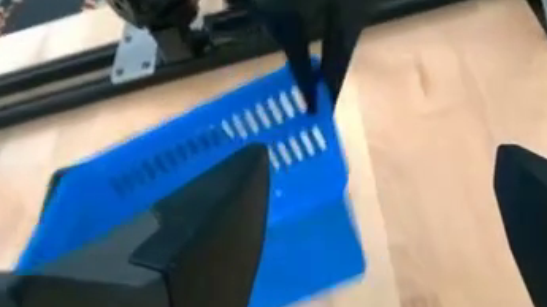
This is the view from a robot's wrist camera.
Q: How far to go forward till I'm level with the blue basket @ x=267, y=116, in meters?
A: 0.150
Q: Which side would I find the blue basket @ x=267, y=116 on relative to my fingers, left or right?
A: left
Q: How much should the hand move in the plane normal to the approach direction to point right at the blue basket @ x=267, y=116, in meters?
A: 0.049 left, 0.052 down
